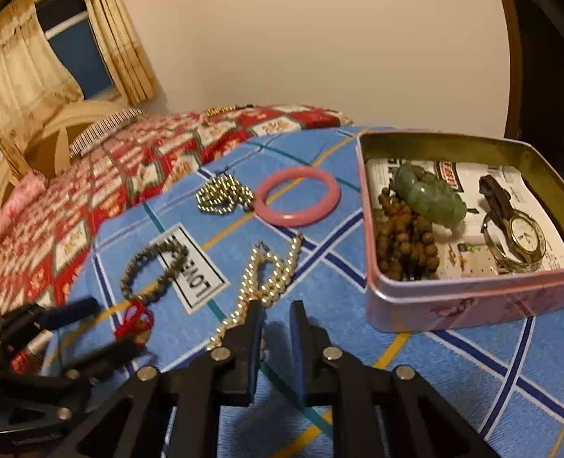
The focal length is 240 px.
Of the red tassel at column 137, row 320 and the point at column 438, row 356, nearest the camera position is the point at column 438, row 356.
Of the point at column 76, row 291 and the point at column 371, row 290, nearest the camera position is the point at column 371, row 290.
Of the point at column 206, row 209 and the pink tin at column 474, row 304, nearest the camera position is the pink tin at column 474, row 304.
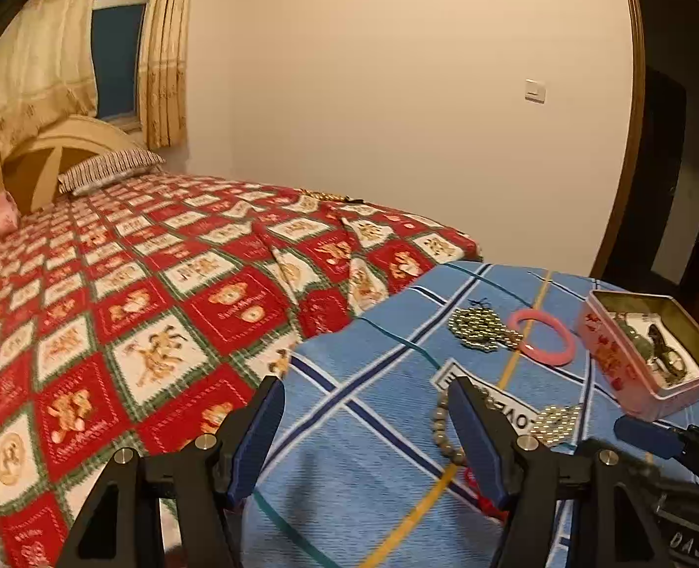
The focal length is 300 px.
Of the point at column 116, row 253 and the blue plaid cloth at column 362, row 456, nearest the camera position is the blue plaid cloth at column 362, row 456.
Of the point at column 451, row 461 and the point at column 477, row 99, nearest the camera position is the point at column 451, row 461.
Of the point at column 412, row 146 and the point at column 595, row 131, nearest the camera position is the point at column 595, row 131.
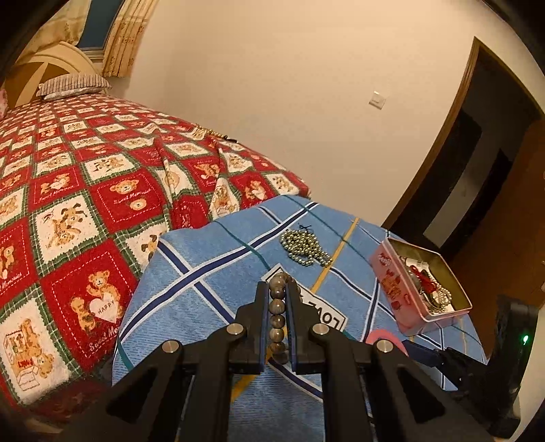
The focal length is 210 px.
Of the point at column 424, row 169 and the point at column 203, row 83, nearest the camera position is the point at column 424, row 169.
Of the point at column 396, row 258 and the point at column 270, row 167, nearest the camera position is the point at column 396, row 258.
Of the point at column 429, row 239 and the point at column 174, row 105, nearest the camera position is the point at column 174, row 105.
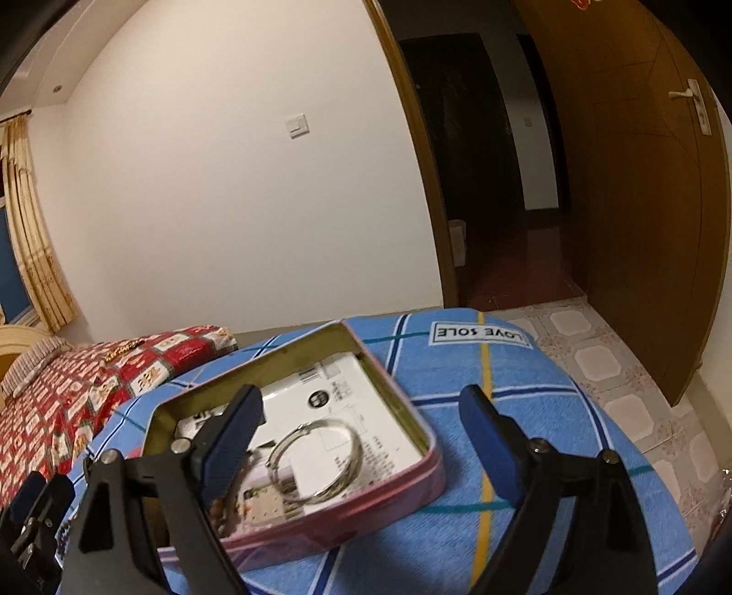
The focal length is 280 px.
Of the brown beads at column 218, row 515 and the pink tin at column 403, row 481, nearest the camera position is the pink tin.
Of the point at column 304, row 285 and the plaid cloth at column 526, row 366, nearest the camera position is the plaid cloth at column 526, row 366.
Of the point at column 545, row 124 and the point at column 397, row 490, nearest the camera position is the point at column 397, row 490.
